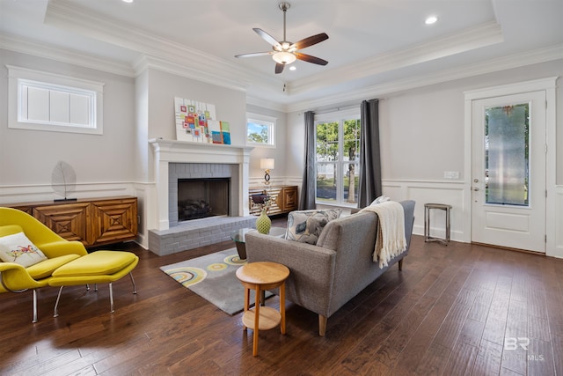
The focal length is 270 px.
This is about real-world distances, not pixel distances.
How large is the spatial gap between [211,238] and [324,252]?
2932 mm

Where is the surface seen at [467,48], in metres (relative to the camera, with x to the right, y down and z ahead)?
(2.62, -1.96, 3.77)

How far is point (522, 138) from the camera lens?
396 centimetres

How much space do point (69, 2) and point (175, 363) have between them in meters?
3.95

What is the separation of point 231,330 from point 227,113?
393 centimetres

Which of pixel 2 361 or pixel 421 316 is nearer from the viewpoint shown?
pixel 2 361

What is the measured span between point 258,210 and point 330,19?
373 centimetres

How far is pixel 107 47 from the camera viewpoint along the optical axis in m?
3.68

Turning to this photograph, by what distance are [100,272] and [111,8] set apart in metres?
3.03

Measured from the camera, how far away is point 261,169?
659cm

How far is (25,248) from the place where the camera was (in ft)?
8.05

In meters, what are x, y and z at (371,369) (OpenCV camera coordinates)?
(0.56, 1.13, 1.66)

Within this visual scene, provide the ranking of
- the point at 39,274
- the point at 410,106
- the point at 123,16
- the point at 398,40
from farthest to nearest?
the point at 410,106 > the point at 398,40 > the point at 123,16 > the point at 39,274

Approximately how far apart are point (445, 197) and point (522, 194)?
99cm

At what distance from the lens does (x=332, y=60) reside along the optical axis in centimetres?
466

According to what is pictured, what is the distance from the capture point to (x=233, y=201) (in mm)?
5223

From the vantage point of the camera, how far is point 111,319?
2215 millimetres

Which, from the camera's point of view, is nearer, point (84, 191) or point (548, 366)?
point (548, 366)

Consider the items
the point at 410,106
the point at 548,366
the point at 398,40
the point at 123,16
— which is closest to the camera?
the point at 548,366

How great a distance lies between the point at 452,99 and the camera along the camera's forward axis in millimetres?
4543

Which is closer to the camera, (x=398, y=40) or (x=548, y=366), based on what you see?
(x=548, y=366)

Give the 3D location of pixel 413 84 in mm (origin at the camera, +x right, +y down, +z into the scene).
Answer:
(2421, -1898, 4891)

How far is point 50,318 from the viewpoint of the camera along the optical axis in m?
2.22
